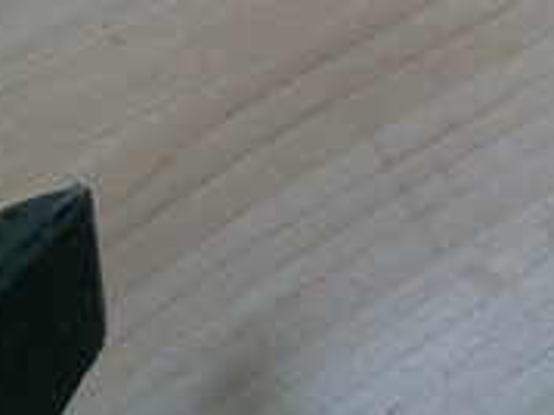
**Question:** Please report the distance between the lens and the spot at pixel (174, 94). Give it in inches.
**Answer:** 6.0 in or so.

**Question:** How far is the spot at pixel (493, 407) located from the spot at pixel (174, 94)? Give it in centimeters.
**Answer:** 9.4 cm or so.

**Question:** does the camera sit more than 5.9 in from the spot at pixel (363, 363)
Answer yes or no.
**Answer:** No

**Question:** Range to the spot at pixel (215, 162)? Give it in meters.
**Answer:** About 0.142 m from the camera.

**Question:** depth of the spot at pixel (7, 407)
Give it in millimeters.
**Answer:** Approximately 76 mm.

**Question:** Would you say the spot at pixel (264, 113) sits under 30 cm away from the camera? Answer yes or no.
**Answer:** Yes

